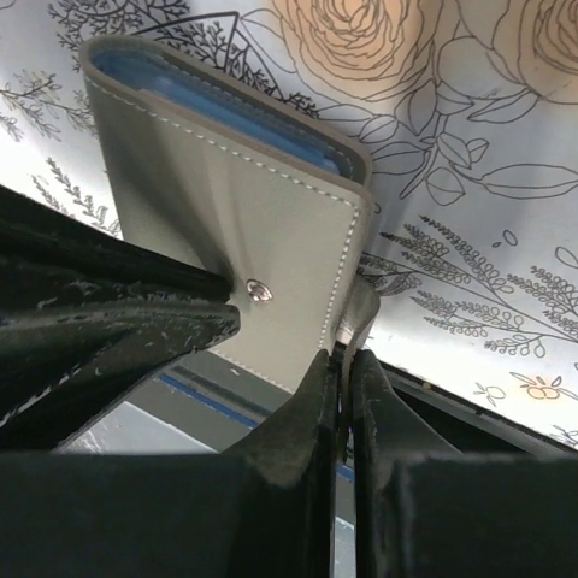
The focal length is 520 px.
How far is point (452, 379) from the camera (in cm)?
16.5
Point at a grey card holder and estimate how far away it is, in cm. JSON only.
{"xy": [240, 183], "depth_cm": 12.4}
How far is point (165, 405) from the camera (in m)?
0.297
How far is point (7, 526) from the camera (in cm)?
3.1
